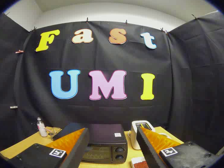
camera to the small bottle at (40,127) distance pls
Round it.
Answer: 0.50 meters
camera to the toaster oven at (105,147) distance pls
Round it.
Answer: 0.29 meters
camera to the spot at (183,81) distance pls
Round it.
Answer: 0.89 meters
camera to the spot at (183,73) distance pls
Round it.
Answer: 0.89 meters
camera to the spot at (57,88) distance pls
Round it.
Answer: 0.85 meters
